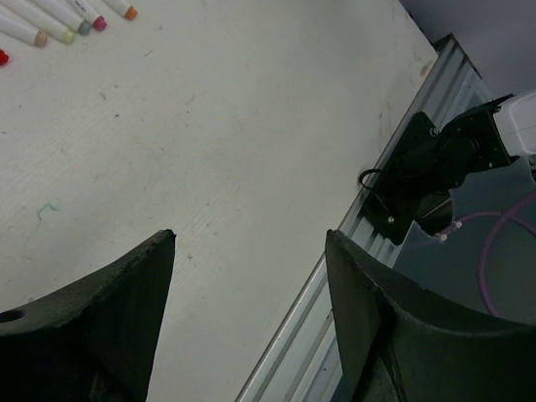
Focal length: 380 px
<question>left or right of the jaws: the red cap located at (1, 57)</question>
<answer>left</answer>
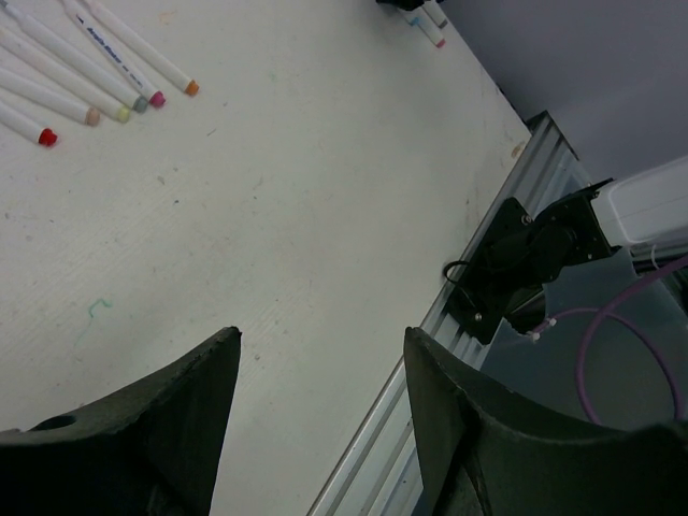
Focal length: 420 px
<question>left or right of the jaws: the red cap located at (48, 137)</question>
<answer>left</answer>
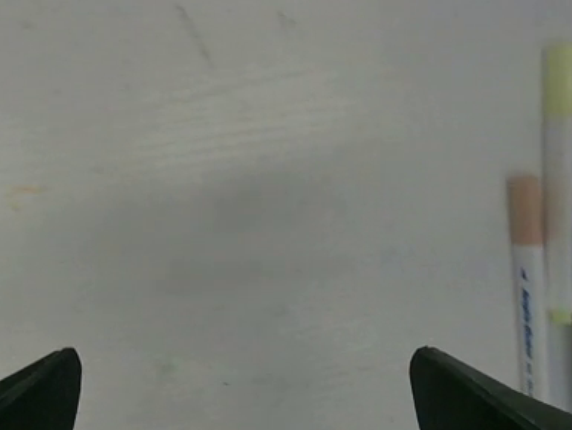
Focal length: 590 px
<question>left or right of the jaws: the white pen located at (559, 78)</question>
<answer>right</answer>
